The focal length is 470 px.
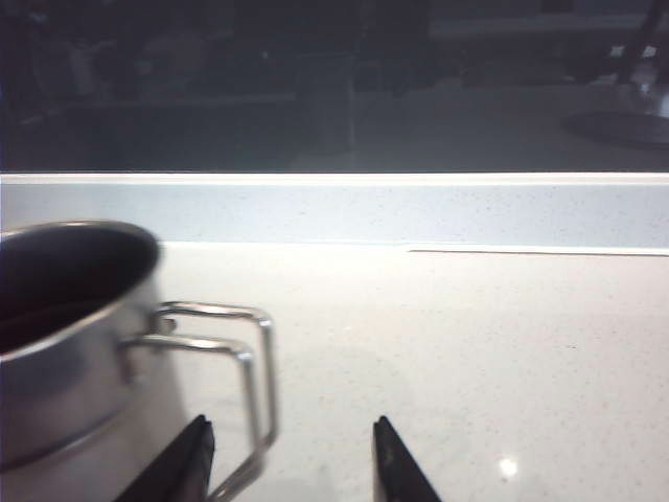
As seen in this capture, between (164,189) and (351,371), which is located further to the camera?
(164,189)

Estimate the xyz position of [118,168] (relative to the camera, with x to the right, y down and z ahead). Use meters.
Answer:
(-0.179, -0.065, 0.386)

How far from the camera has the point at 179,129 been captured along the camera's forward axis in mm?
367

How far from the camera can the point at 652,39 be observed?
0.307 metres

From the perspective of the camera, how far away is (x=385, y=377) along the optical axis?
237 millimetres

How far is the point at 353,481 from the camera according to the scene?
185 millimetres

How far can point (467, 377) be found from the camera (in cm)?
23.5

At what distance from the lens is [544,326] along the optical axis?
269 mm

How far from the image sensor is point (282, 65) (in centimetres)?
33.9

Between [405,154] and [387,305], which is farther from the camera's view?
[405,154]

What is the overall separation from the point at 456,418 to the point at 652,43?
10.87 inches

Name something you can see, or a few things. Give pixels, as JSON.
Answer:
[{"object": "mug", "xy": [73, 345]}]

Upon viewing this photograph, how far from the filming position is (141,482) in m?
0.077

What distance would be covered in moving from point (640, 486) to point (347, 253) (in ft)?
0.753

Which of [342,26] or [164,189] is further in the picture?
[164,189]

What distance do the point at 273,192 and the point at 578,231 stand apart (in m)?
0.222

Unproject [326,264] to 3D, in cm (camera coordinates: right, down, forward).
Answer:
(-1.0, 1.1, 34.7)

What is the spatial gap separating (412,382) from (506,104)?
0.212m
